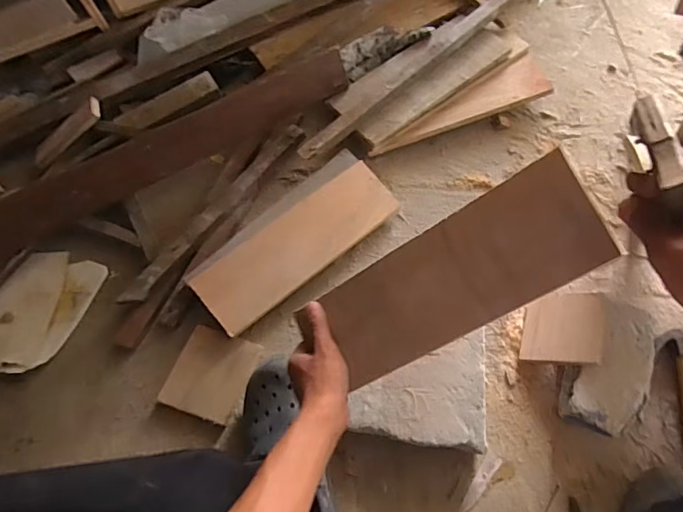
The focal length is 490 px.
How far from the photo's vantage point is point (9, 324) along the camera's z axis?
2.771ft

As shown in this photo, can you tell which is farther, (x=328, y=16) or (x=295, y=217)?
(x=328, y=16)

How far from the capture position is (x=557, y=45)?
38.59 inches

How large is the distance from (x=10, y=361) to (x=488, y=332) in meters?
0.733

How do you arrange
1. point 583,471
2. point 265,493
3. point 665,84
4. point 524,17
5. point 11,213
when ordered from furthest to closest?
point 524,17
point 665,84
point 11,213
point 583,471
point 265,493

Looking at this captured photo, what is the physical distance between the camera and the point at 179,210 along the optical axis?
892 mm

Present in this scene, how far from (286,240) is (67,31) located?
1.940 feet

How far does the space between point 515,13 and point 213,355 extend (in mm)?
911

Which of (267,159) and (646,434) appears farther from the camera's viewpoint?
(267,159)

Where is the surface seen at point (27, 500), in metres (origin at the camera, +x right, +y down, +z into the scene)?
(-0.216, 0.173, 0.374)

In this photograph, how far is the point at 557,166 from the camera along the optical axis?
1.364 feet

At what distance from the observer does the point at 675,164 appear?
28.9cm

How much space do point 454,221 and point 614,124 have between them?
2.084ft

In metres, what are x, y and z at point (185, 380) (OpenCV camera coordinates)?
(-0.226, 0.187, 0.768)

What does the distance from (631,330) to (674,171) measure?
0.488 m

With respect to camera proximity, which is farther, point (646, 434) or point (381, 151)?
point (381, 151)

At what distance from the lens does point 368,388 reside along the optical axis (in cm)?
69.3

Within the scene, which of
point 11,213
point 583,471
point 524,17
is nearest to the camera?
point 583,471

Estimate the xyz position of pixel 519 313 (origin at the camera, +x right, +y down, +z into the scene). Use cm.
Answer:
(29.8, 9.5, 77.3)

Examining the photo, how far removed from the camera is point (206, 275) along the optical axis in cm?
78.8

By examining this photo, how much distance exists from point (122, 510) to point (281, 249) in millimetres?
428

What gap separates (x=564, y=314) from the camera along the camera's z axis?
70.7cm

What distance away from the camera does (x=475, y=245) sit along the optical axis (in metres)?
0.457
